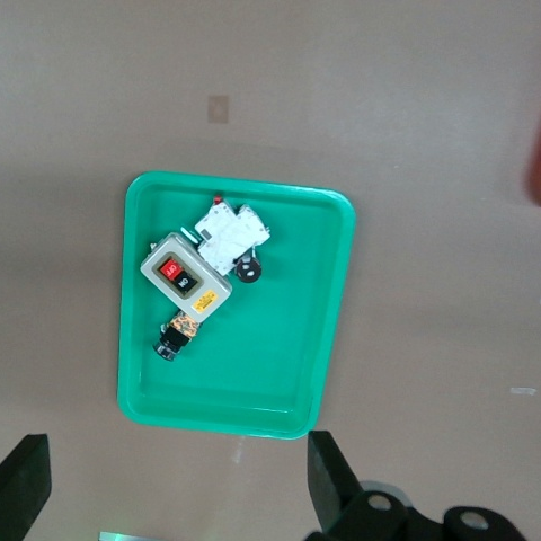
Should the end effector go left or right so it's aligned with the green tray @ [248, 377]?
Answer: Right.
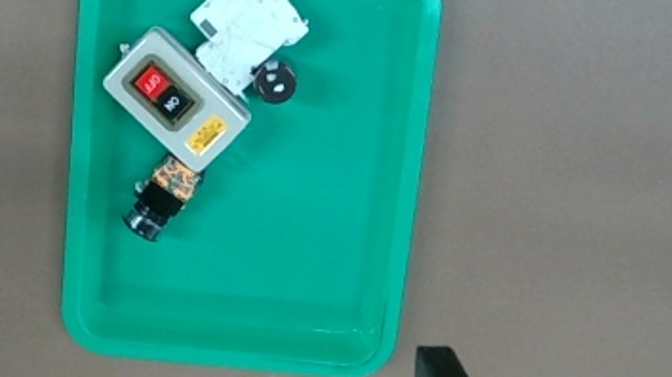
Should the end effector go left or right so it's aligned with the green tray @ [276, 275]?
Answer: Right.
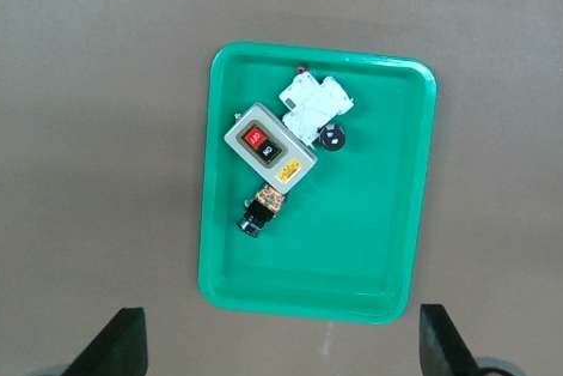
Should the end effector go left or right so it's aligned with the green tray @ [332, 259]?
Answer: Right.
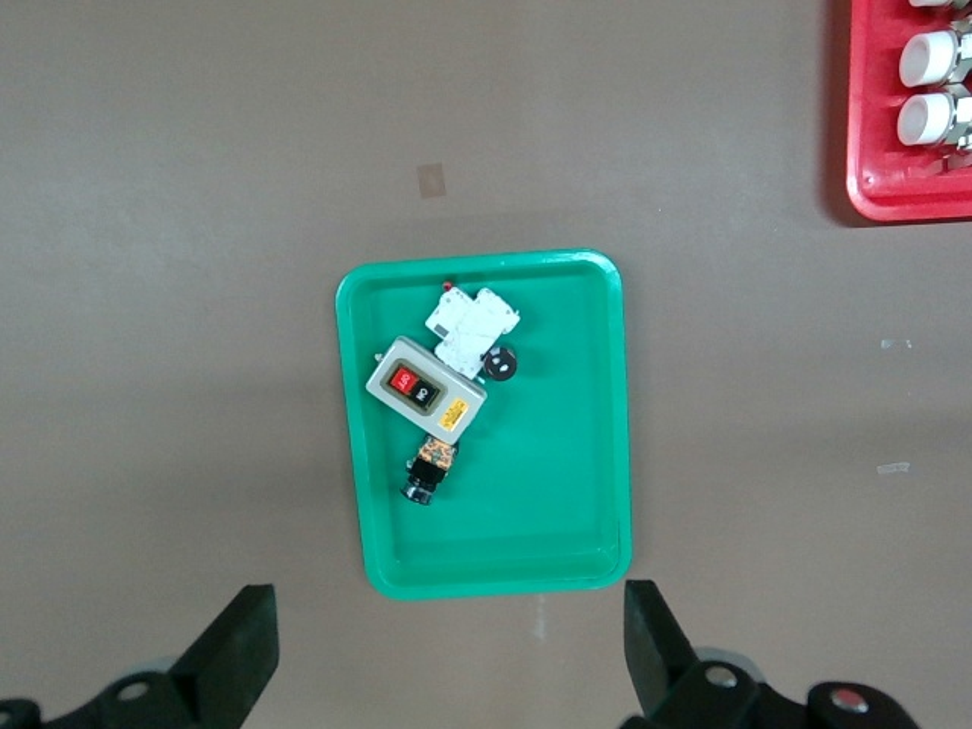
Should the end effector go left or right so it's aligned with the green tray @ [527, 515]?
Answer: Right.
